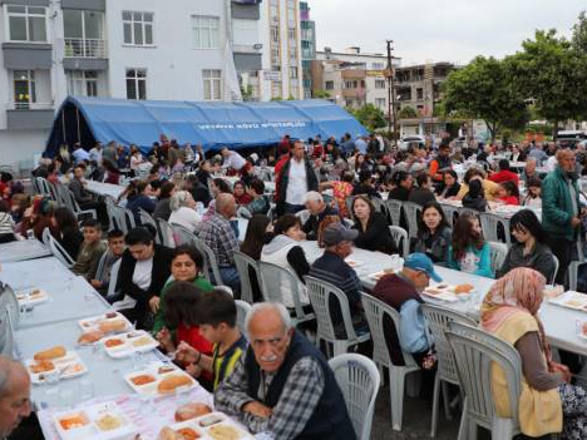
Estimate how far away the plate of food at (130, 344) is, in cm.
450.4
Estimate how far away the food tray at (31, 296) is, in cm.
587.9
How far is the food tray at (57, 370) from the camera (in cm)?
412.5
